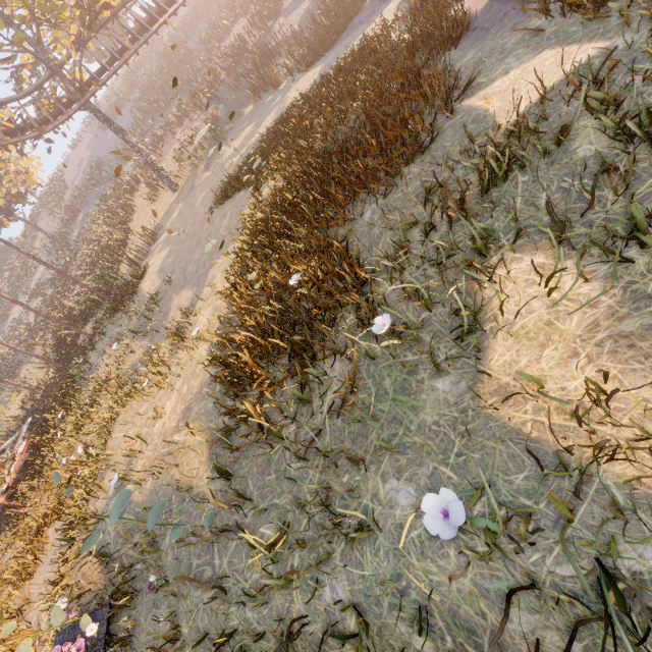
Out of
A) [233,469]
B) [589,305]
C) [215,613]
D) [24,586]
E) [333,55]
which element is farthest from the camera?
[333,55]

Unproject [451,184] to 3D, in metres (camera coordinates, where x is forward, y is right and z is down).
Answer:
(3.96, 1.53, -1.72)

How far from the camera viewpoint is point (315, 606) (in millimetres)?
2438

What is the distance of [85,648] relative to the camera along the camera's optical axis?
495 cm

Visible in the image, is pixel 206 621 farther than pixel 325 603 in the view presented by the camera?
Yes

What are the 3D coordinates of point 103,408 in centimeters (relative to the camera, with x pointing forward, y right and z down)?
(995, -680, 250)

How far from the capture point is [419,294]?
313 centimetres

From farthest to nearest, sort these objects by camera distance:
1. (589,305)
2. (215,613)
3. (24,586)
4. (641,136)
(24,586) > (215,613) > (641,136) > (589,305)

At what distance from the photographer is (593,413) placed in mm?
1939

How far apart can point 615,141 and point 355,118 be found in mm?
6177

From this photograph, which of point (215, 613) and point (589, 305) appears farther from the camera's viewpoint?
point (215, 613)

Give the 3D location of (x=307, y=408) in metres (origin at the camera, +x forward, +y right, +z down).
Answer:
(3.56, -0.21, 0.89)

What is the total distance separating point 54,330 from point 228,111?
1804 cm

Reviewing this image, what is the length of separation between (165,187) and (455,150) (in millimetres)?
26423

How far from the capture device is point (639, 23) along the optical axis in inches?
126

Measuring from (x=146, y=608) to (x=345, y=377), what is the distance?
5243mm

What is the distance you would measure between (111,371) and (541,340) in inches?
540

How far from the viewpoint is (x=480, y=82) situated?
16.0 feet

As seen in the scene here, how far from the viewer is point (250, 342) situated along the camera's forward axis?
15.4 feet

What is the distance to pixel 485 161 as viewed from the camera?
10.9 feet

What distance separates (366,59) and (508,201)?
860 cm

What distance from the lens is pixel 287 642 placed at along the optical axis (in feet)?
7.89

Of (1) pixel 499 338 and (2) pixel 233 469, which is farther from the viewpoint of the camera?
(2) pixel 233 469
